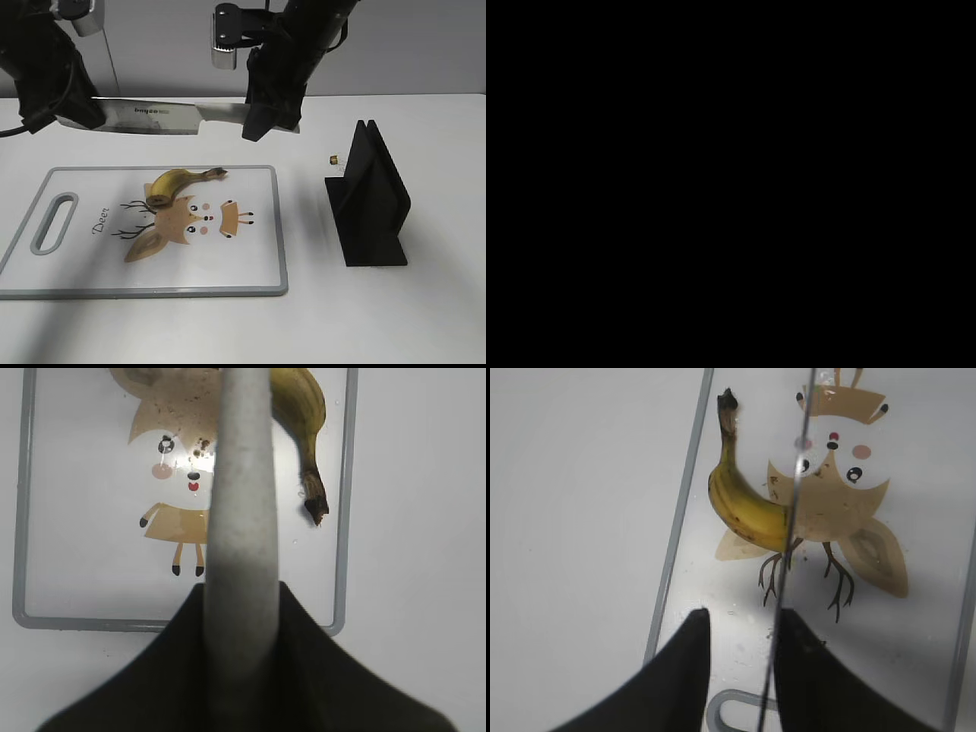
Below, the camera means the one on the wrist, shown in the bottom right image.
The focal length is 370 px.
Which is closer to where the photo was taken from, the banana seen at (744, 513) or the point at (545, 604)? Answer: the banana seen at (744, 513)
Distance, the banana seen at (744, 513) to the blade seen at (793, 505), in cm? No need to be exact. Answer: ~4 cm
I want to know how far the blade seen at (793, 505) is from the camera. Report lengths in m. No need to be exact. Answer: ~0.28 m
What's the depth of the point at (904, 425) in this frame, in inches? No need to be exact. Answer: ~11 in
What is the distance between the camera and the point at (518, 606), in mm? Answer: ~311 mm
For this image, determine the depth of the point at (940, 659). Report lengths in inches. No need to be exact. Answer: ~10 in
